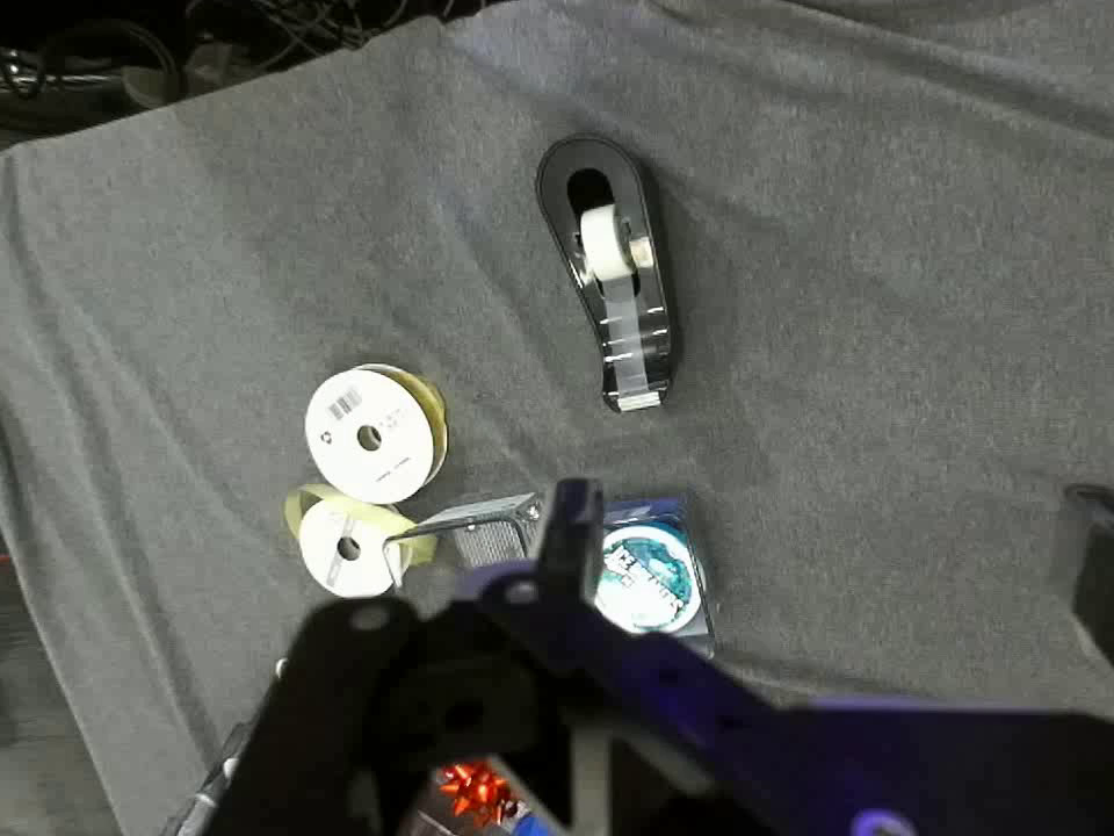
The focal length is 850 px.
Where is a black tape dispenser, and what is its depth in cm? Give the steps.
Pixel: (619, 280)
Edge pixels: (574, 135), (664, 402)
Size in pixels = sqrt((664 - 574)^2 + (402 - 135)^2) = 282 px
Physical size ≈ 17.0 cm
Distance = focal length * physical size / size in pixels = 850 * 17.0 / 282 = 51.2 cm
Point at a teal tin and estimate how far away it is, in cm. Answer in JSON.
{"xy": [649, 582], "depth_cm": 55.5}
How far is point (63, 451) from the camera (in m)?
0.69
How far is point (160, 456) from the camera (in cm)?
67.5
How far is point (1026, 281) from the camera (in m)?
0.50
